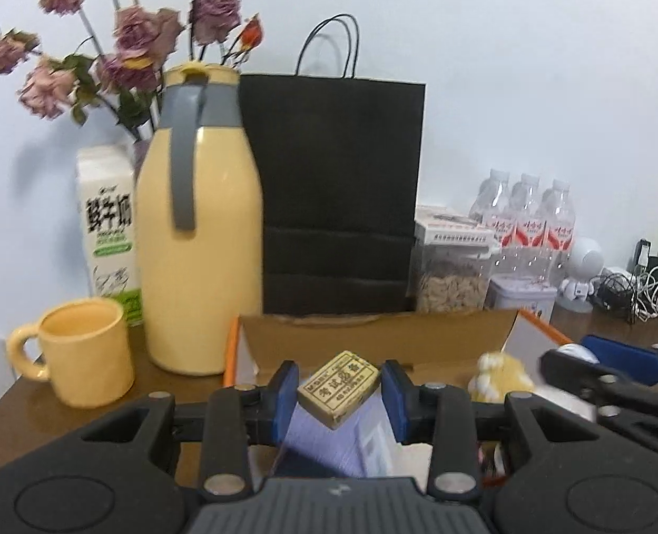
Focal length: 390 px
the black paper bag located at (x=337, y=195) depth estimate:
49.3 cm
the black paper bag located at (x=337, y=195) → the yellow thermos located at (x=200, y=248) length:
20.5 cm
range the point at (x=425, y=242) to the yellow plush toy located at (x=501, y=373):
19.7 cm
